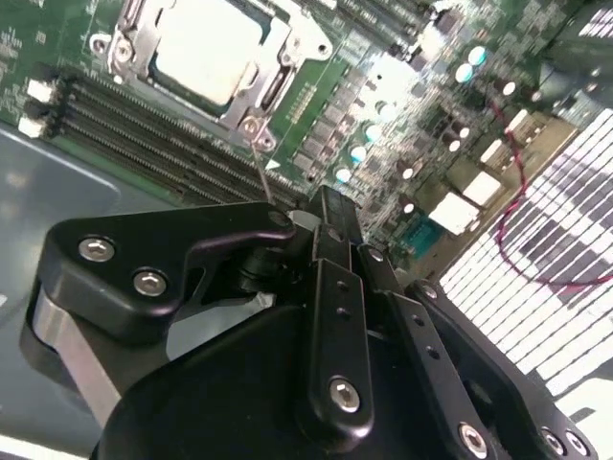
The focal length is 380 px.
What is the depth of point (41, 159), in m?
0.205
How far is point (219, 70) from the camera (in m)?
0.187
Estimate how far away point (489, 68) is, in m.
0.195
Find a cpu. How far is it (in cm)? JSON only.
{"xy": [206, 49], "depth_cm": 18.1}
